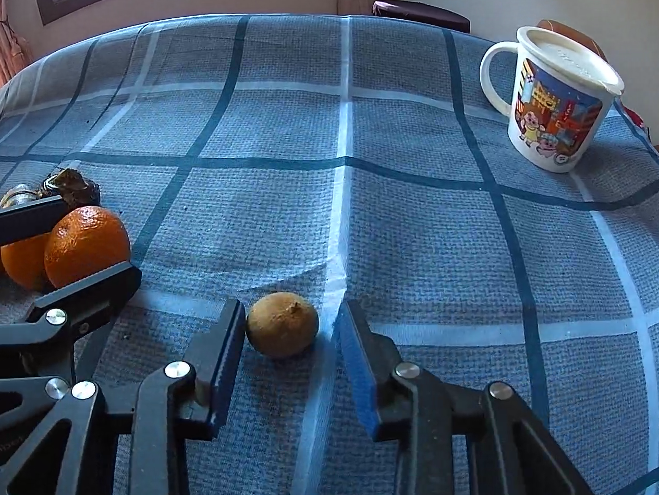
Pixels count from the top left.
**Question:** Suppose a caption reads 'the oranges appears on the right side of the small brown fruit near (x=283, y=325)'. Is the caption in error?
(1) no (2) yes
**Answer:** (2) yes

**Question:** Starting from the centre of the picture, which direction leads toward the oranges, right or left?
(1) left (2) right
**Answer:** (1) left

**Question:** If someone viewed this photo upside down, would the oranges look higher than the small brown fruit near (x=283, y=325) to them?
(1) no (2) yes
**Answer:** (1) no

